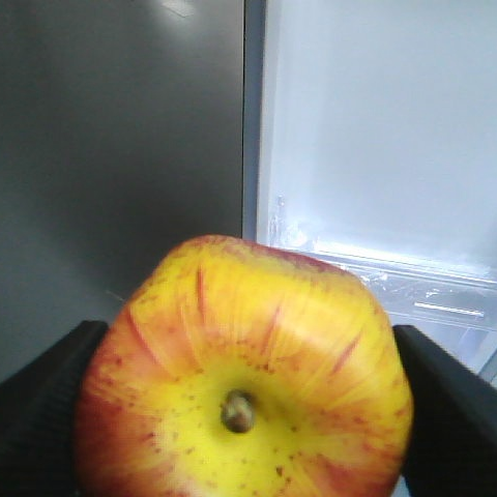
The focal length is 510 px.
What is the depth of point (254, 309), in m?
0.096
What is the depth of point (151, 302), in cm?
10.0
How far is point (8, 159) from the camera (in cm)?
155.9
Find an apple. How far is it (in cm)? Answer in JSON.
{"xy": [245, 377], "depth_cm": 9.5}
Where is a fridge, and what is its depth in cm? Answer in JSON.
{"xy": [413, 128], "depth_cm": 50.9}
